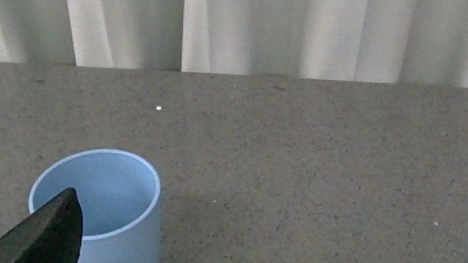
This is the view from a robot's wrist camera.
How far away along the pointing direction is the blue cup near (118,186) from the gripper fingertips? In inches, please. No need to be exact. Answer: 9 inches ahead.
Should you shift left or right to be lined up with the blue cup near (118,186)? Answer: Left.
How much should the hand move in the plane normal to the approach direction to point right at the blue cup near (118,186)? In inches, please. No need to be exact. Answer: You'd move 4 inches left and 7 inches down.
